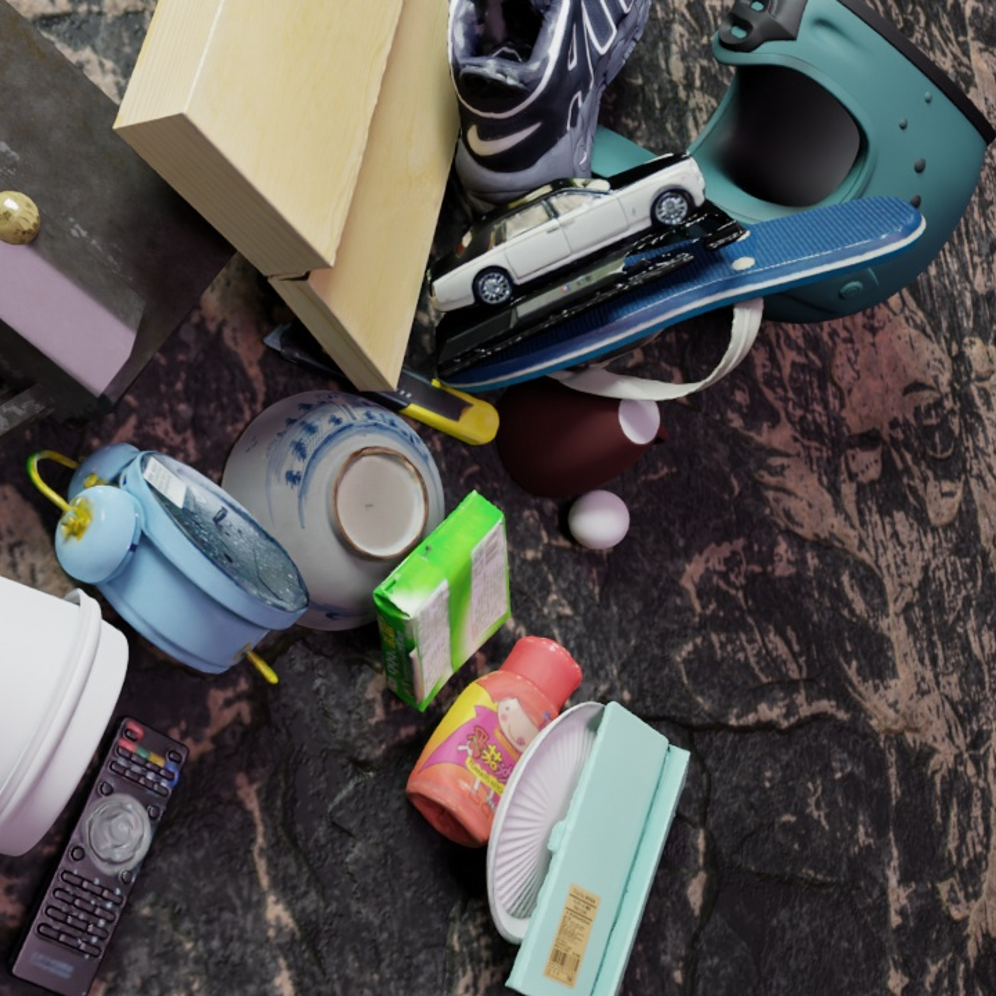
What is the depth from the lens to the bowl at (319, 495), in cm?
74.1
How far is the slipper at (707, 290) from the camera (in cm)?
78.1
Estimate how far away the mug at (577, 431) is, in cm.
83.1
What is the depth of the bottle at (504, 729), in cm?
78.9
